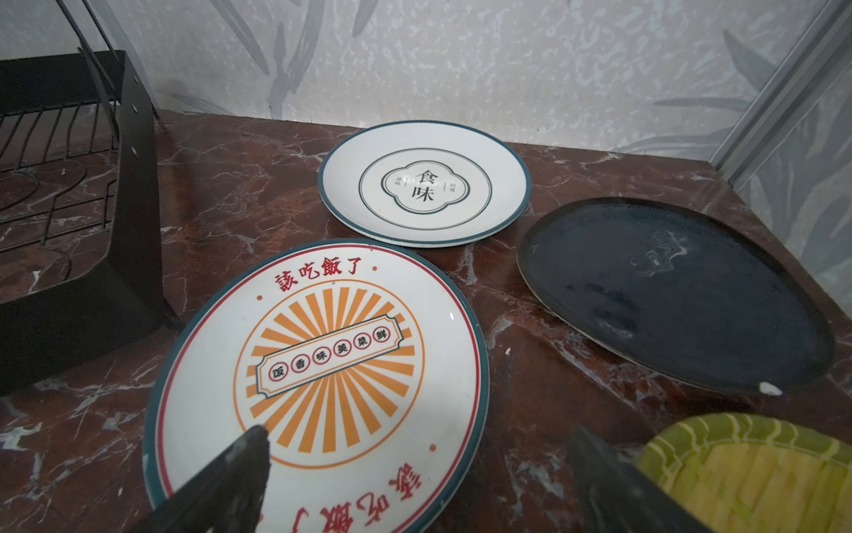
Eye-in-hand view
(1) If air were blown at the dish rack located at (72,193) from the photo's middle outward, which way would the dish rack located at (72,193) be pushed, left or right?
Solution: left
(2) In photo terms, if a rope tied to the dish rack located at (72,193) is pulled rightwards, does the dish rack located at (72,193) move toward the centre or away from the centre?
Solution: toward the centre
